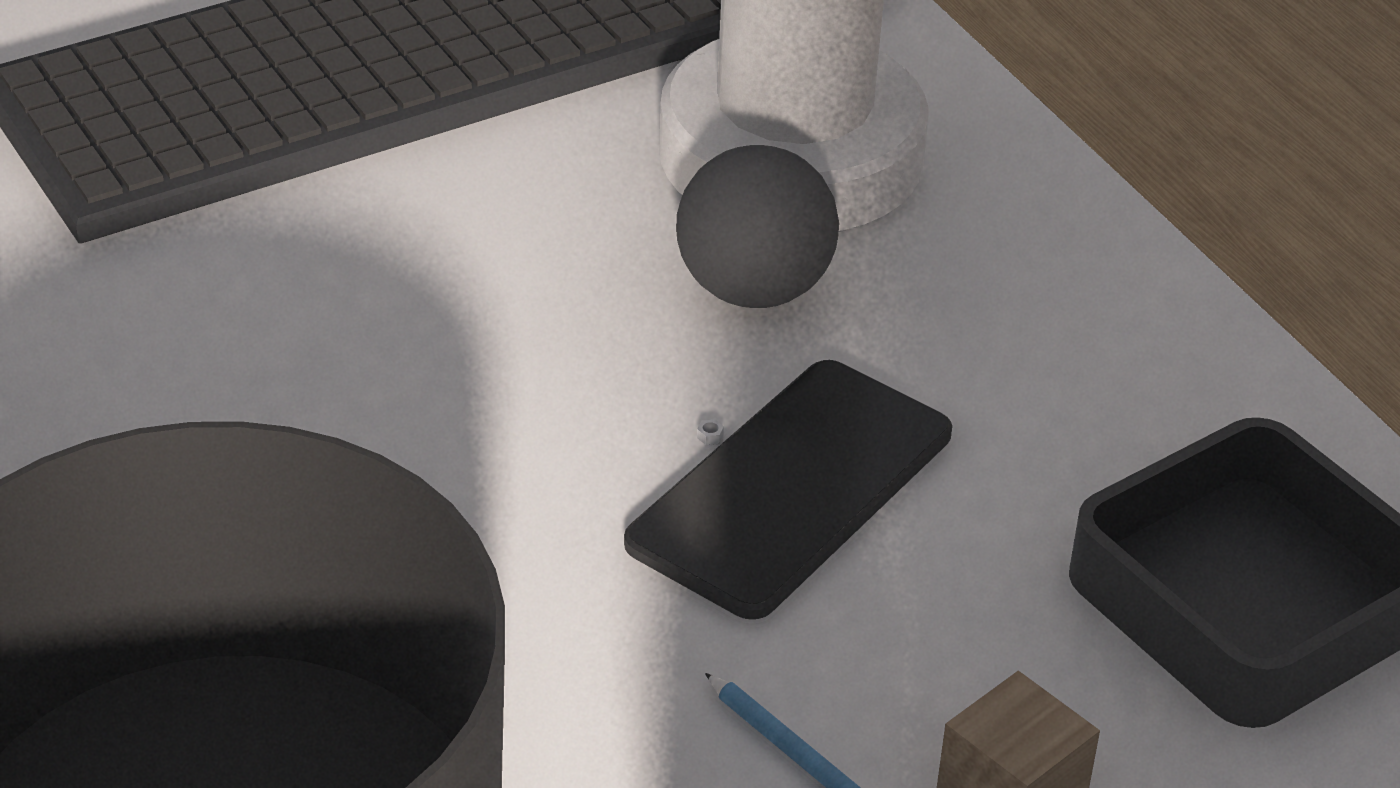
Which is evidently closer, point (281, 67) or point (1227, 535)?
point (1227, 535)

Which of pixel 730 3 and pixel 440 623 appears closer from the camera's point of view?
pixel 440 623

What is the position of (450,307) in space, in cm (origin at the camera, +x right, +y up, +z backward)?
(-10.7, 3.7, -120.6)

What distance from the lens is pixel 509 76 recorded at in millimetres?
1312

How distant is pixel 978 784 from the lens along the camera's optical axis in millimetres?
986

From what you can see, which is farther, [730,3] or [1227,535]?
[730,3]

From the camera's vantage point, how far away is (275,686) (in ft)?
3.387

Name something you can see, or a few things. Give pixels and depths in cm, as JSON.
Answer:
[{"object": "phone", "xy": [787, 488], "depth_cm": 111.6}, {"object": "nut", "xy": [710, 427], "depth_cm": 115.0}]

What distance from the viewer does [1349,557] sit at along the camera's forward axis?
1.105m

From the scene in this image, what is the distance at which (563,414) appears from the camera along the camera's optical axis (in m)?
1.157

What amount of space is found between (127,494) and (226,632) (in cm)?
7.9

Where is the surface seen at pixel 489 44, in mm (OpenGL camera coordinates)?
(-99, 164, -1327)

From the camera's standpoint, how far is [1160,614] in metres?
1.050

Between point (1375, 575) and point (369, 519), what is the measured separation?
39.6cm

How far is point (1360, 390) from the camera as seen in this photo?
7.781 ft

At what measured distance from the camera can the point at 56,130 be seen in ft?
4.143

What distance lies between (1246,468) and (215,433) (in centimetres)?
41.9

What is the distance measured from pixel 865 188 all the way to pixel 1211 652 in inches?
11.84
